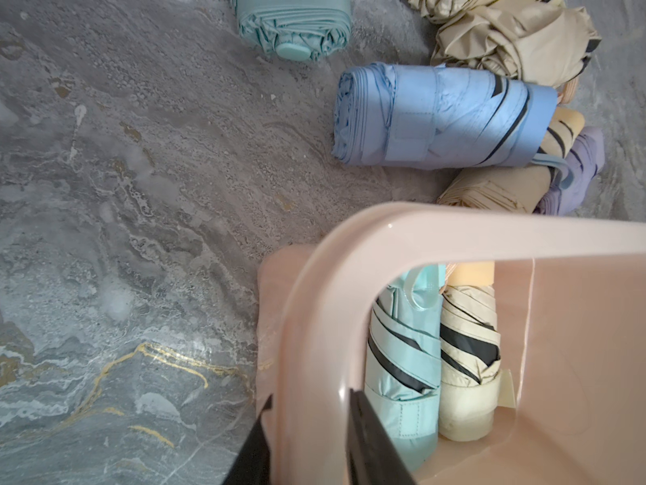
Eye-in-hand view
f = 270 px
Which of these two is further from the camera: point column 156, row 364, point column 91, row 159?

Point column 156, row 364

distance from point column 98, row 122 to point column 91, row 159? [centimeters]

1.9 cm

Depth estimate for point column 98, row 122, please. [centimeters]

14.5 cm

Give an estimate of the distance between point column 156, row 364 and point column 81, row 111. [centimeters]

14.1 cm

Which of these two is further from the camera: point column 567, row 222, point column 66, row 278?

Point column 66, row 278

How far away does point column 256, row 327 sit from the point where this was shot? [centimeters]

19.1 cm

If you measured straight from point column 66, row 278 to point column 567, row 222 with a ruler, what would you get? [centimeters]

23.5 cm

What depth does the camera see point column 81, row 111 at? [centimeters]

14.1 cm

